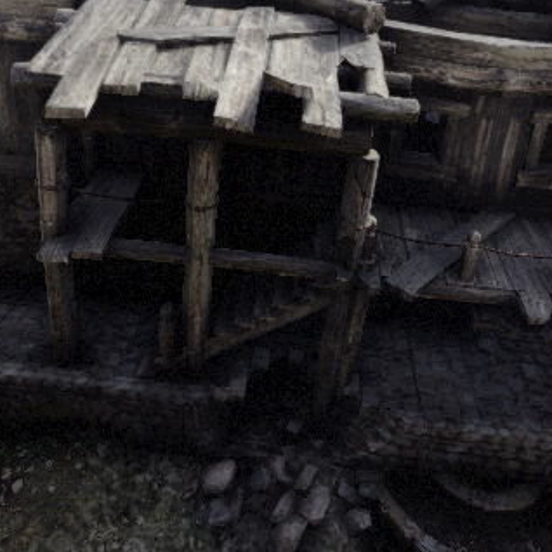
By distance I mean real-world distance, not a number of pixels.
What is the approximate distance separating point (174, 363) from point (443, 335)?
213 inches

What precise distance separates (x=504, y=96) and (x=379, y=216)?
288 centimetres

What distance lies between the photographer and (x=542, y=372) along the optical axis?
10.7 meters

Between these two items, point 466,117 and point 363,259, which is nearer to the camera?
point 363,259

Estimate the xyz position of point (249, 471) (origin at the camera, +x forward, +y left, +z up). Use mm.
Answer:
(9885, 472, -3332)

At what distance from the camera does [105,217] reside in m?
8.91

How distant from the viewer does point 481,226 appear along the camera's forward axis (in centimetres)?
973

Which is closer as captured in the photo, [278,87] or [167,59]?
[278,87]

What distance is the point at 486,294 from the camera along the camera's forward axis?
28.3ft

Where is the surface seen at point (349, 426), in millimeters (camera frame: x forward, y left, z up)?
(10042, -1293, -2601)

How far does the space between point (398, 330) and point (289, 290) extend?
130 inches

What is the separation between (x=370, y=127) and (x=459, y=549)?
6.66 m

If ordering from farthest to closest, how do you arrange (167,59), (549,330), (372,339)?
1. (372,339)
2. (549,330)
3. (167,59)

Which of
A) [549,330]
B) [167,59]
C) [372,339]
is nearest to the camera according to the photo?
[167,59]

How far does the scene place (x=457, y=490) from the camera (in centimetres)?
949

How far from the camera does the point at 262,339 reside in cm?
1098

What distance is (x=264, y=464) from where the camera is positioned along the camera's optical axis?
9.82 meters

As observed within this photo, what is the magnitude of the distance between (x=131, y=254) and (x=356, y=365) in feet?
15.3

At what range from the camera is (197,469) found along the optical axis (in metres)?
10.1

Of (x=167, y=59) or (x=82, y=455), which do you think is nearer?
(x=167, y=59)

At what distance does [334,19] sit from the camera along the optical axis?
855cm

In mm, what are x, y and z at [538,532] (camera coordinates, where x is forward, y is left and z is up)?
(9425, -4249, -4098)

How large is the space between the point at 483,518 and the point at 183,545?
4.93 metres
